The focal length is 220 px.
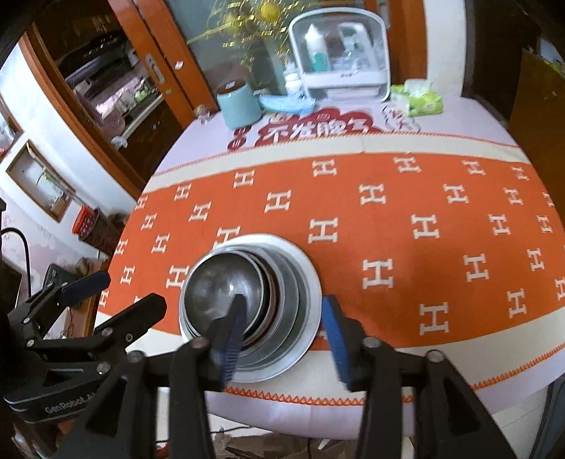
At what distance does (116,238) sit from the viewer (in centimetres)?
120.8

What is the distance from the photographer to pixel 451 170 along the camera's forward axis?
352mm

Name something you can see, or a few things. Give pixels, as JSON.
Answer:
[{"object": "gold ornament", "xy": [255, 13]}]

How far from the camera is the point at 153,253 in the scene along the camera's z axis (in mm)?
433

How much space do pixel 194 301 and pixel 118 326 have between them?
16.7 centimetres

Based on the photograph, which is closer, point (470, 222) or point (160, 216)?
point (470, 222)

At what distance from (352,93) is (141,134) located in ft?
4.720

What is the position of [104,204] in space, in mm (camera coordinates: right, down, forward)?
(-1372, -214, 1305)

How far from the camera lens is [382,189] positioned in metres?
0.369

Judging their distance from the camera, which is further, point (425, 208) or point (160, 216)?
point (160, 216)

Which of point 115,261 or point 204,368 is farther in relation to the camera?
point 115,261

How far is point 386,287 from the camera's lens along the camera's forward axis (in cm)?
27.9

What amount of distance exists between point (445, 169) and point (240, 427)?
58.3 cm

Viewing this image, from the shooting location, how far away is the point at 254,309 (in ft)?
0.725

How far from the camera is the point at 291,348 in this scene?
0.252 metres

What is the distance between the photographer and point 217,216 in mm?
436

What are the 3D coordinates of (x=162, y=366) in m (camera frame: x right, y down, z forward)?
(-0.047, 0.052, 0.065)

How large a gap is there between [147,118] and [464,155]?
1.834 metres
